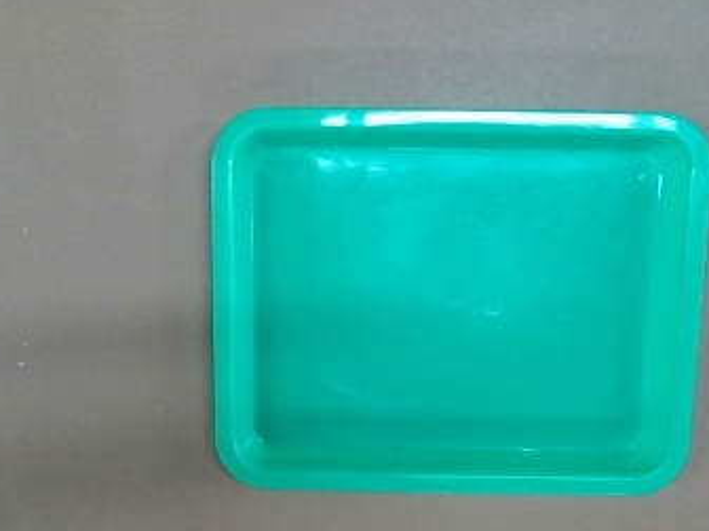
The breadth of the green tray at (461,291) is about 0.330 m.
